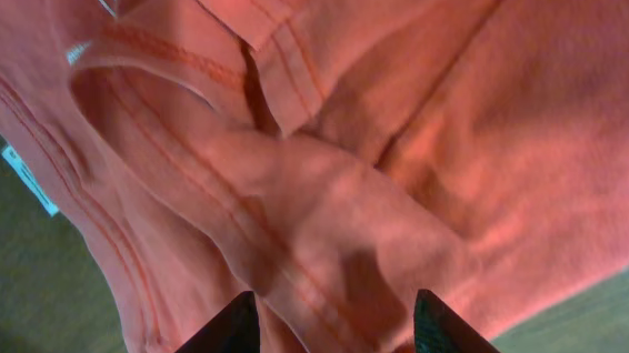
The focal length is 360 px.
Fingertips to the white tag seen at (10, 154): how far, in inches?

6.3

